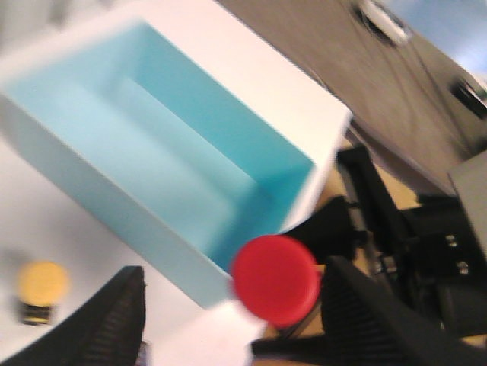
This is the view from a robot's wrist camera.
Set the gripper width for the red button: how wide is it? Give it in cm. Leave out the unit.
4.0

